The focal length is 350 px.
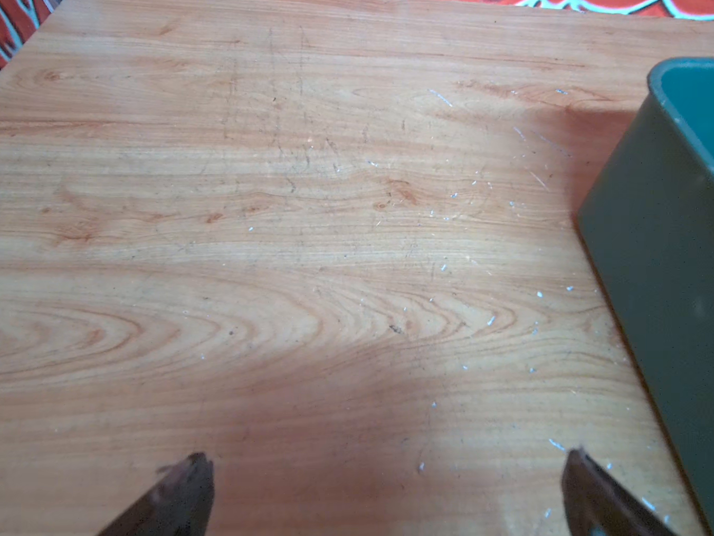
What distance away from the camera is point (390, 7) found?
0.34 metres

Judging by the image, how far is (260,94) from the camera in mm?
271

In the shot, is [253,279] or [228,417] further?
[253,279]

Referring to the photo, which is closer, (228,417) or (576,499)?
(576,499)

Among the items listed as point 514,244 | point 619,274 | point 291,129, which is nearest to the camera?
point 619,274

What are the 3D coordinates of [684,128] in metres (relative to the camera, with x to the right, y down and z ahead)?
(0.130, -0.052, 0.131)

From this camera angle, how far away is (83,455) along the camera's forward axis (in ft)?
0.50

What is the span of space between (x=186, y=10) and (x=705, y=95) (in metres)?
0.39

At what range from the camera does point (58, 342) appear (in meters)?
0.18

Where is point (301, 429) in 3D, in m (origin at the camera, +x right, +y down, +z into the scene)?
(-0.023, 0.065, 0.156)

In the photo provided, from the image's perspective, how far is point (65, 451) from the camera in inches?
6.05

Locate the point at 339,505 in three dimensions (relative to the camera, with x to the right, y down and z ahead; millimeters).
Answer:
(-6, 88, 142)

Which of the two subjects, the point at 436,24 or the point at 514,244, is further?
the point at 436,24

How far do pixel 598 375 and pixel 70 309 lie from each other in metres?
0.26

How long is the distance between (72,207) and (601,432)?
0.30m

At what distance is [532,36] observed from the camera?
320 mm

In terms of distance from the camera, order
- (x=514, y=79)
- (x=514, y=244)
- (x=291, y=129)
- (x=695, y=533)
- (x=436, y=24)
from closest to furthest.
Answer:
(x=695, y=533), (x=514, y=244), (x=291, y=129), (x=514, y=79), (x=436, y=24)

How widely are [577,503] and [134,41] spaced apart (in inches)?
15.44

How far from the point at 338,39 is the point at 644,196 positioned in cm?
26.5

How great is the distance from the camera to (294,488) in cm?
14.5

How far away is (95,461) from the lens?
0.15 metres

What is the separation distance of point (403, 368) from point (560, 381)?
0.250 ft

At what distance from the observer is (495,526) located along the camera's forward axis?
0.448ft
